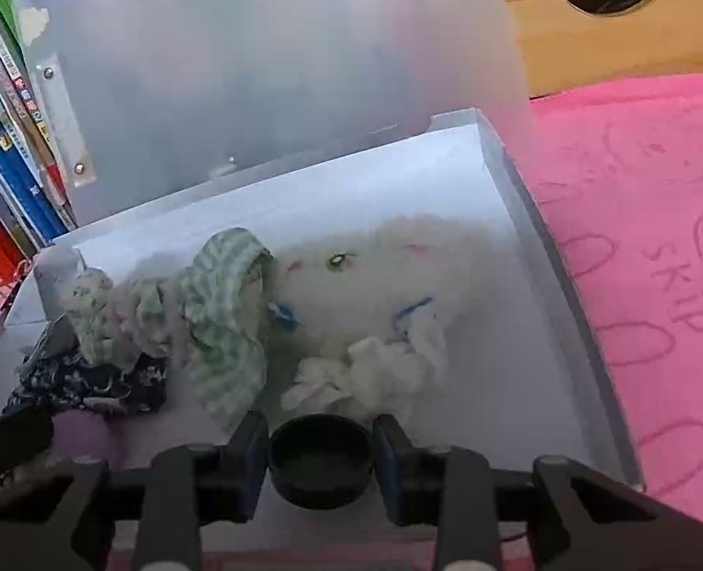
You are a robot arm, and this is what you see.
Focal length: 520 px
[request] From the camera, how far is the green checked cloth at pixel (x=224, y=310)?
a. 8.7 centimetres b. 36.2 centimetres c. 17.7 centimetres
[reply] c
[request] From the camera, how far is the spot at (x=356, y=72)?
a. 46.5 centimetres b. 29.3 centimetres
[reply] b
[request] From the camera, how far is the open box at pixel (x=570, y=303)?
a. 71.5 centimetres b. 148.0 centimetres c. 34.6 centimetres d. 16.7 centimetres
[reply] d
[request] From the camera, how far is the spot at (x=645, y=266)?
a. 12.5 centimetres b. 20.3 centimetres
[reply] b
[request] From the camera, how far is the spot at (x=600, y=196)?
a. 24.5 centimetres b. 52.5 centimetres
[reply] a
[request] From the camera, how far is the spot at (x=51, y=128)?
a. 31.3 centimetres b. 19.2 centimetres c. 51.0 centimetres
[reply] a
